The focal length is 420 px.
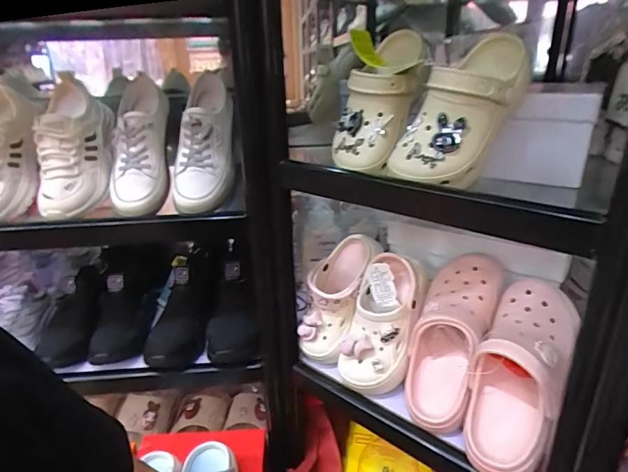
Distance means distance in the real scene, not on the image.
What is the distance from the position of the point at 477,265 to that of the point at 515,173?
0.14m

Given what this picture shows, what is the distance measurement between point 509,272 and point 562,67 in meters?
0.43

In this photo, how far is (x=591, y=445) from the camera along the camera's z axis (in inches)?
16.39

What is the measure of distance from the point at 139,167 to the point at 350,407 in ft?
1.62

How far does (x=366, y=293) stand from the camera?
2.315ft

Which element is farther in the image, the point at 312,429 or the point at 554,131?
the point at 312,429

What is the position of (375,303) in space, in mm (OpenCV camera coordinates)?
(102, 111, 696)

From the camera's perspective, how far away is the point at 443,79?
472mm

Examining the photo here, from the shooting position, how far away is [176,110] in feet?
2.99

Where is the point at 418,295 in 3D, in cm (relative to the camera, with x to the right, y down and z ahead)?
(16.4, 9.3, 66.7)

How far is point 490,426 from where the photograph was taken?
551mm

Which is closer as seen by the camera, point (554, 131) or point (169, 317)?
point (554, 131)

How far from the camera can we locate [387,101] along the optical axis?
1.805ft

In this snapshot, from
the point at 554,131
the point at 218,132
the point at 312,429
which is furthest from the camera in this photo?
the point at 312,429

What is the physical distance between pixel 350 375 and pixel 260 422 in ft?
1.10

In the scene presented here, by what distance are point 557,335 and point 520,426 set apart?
0.423 ft

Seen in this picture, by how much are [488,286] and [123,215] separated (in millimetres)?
556

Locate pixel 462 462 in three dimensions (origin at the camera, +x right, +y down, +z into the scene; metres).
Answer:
(0.201, 0.307, 0.575)

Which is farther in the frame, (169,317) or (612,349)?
(169,317)

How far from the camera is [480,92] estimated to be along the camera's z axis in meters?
0.48

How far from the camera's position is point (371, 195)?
1.648 feet

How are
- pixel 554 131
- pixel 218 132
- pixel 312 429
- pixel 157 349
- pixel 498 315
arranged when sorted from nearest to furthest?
1. pixel 554 131
2. pixel 498 315
3. pixel 218 132
4. pixel 157 349
5. pixel 312 429

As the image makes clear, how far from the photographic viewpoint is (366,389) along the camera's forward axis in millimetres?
663
